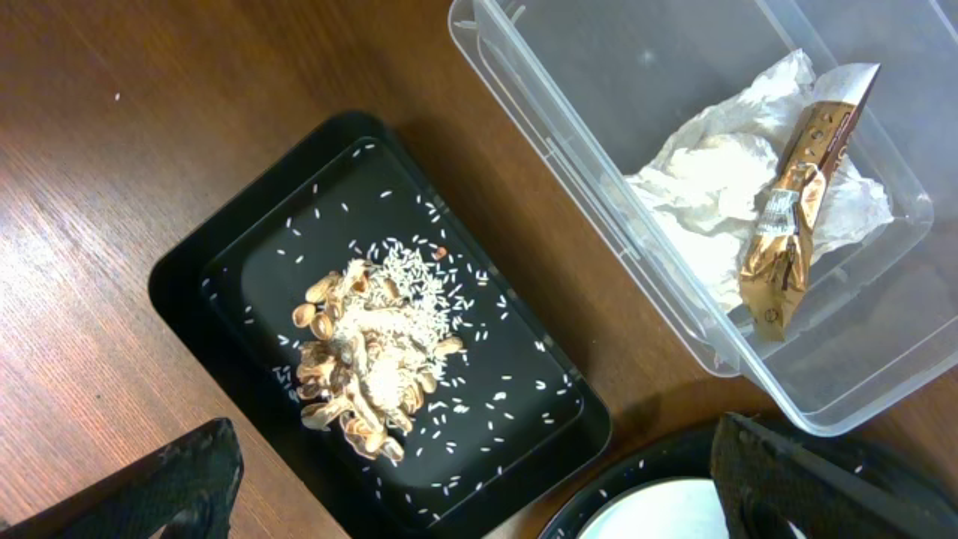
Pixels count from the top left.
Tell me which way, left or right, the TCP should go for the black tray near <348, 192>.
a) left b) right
a)

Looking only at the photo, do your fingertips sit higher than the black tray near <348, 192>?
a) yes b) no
b)

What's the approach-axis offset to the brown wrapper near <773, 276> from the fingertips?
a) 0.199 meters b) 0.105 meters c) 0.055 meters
a)

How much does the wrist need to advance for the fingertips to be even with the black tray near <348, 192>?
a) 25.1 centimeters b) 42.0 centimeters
a)

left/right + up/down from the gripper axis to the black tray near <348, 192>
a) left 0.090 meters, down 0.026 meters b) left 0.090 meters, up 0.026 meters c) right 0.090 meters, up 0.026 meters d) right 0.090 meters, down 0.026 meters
a)

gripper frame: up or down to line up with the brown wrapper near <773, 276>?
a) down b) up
a)

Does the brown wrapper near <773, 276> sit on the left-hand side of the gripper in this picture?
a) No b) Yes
a)

